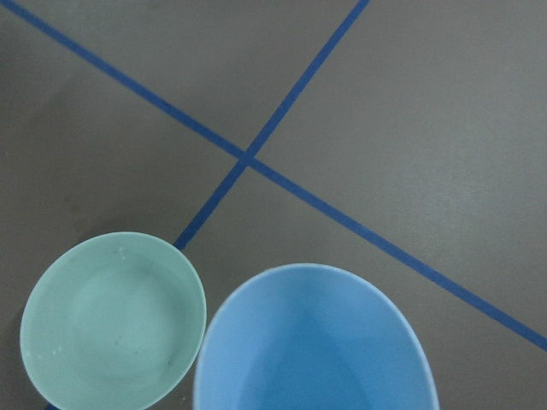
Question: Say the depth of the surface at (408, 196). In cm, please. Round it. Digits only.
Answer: 37

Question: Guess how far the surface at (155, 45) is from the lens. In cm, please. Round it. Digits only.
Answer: 40

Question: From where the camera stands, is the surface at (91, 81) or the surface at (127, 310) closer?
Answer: surface at (127, 310)

